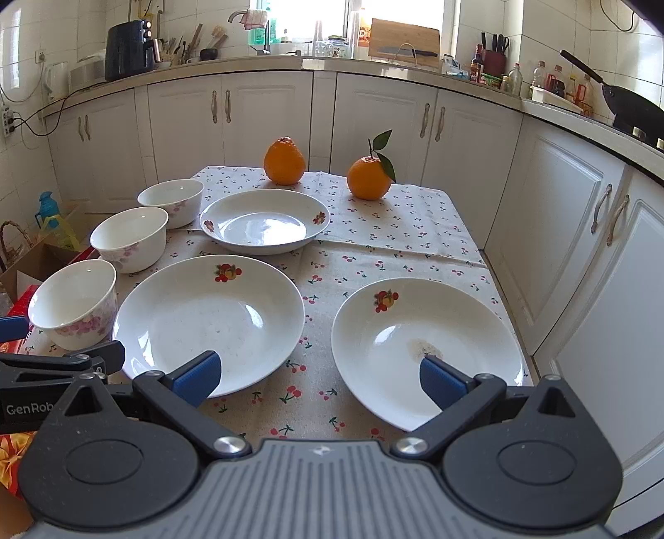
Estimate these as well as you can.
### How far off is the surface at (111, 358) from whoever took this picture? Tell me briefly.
Roughly 14.4 cm from the viewpoint.

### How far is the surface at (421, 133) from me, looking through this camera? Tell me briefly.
Approximately 104.2 cm.

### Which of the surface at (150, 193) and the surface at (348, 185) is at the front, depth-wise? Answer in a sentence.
I'd say the surface at (150, 193).

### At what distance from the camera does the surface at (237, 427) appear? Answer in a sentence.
I'd estimate 21.0 cm.

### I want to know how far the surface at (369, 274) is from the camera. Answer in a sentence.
It's 38.0 cm away.

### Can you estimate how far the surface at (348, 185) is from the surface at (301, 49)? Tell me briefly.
Approximately 121.3 cm.

